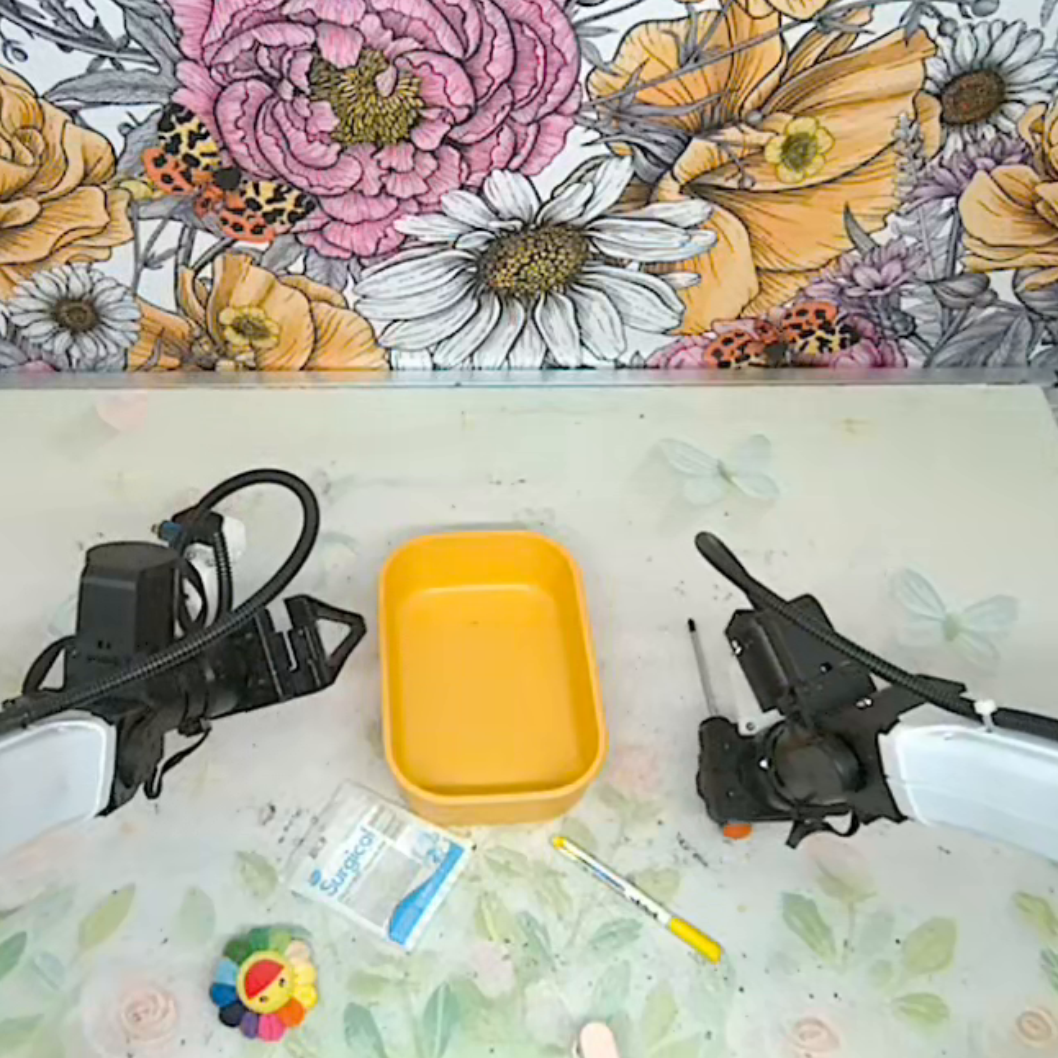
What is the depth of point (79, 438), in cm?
120.7
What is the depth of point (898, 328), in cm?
124.8
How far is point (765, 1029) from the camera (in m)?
0.849
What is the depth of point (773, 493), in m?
1.151
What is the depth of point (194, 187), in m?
1.108
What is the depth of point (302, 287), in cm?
119.8
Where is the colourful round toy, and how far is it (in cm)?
(266, 981), 84.9 cm
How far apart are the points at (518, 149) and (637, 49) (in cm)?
13.3
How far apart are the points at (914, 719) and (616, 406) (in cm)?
61.3
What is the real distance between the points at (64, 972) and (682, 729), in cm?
49.4
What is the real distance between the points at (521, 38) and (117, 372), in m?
0.542
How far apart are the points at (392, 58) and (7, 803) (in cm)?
68.0
